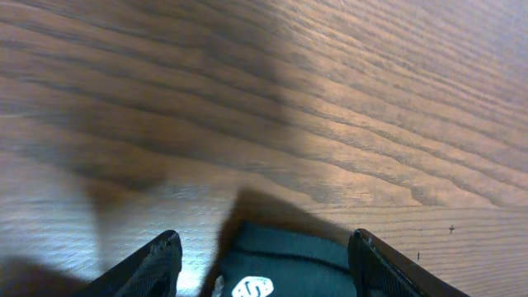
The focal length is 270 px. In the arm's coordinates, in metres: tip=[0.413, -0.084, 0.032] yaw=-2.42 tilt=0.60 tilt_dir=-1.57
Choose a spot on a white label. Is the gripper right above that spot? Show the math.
White label: at (252, 285)
Going straight down, the gripper lands at: (230, 215)
Error right in the image ≈ 0.009 m
Error up in the image ≈ -0.033 m
Image right, in the arm's axes = (cos(yaw), sin(yaw)) = (cos(-2.42), sin(-2.42)) = (-0.751, -0.661)
Image up, in the arm's axes = (-sin(yaw), cos(yaw)) = (0.661, -0.751)
Move = error right × image right + error up × image up = 0.009 × (-0.751, -0.661) + (-0.033) × (0.661, -0.751) = (-0.029, 0.019) m
Goal = tip + move = (0.413, -0.084) + (-0.029, 0.019) = (0.384, -0.065) m
Distance to move = √((-0.029)² + 0.019²) = 0.035 m
Lined up (within 0.02 m)? 0.035 ≥ 0.02, so no
